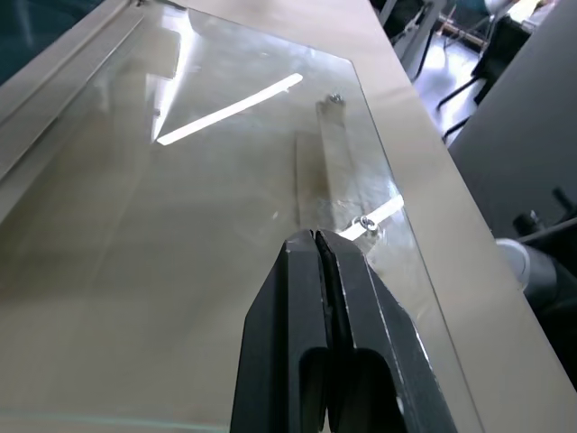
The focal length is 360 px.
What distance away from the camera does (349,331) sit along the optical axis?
0.06m

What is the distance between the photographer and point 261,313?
66 mm

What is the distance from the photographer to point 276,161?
19.1cm

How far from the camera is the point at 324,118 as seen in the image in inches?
8.73

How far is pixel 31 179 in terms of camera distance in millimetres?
118

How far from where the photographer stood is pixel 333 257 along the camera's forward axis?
0.247 ft

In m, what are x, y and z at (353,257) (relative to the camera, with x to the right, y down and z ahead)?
(0.014, 0.008, 0.075)

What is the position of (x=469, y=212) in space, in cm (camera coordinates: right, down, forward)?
(12.2, -0.4, 23.5)

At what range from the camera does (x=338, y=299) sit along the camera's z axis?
0.07 m

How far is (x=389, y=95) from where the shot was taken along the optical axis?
0.32 meters

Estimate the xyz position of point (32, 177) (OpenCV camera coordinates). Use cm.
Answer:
(-8.5, -1.4, 11.8)

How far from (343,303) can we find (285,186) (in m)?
0.12

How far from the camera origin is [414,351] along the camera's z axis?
6.0 centimetres
